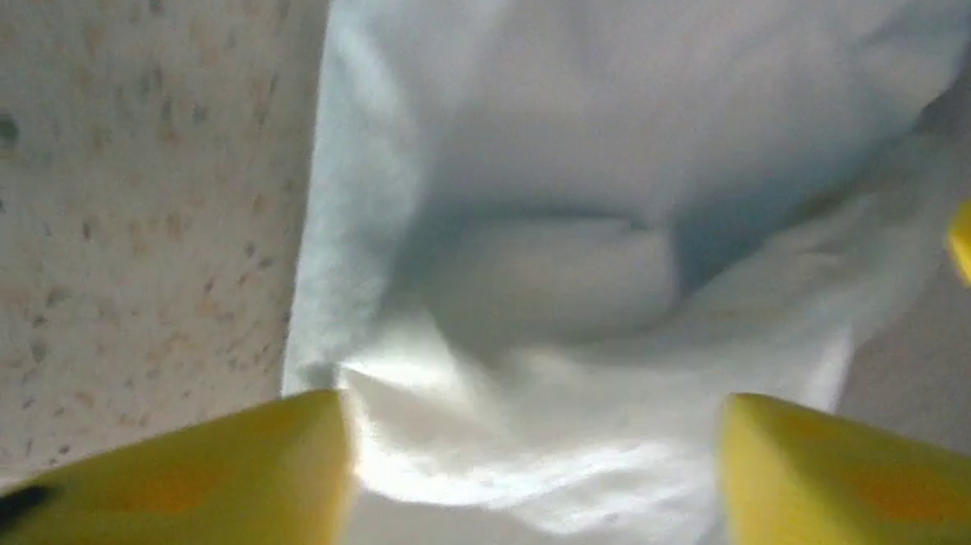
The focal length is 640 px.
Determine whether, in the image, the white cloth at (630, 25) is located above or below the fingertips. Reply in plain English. The white cloth at (630, 25) appears above the fingertips in the image.
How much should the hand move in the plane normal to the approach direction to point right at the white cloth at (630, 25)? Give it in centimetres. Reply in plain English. Shift 2.4 centimetres right and 3.6 centimetres up.
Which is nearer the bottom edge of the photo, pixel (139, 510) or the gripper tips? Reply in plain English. Pixel (139, 510) is nearer the bottom of the photo than the gripper tips.
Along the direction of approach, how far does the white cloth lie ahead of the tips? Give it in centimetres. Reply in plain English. Approx. 10.0 centimetres.
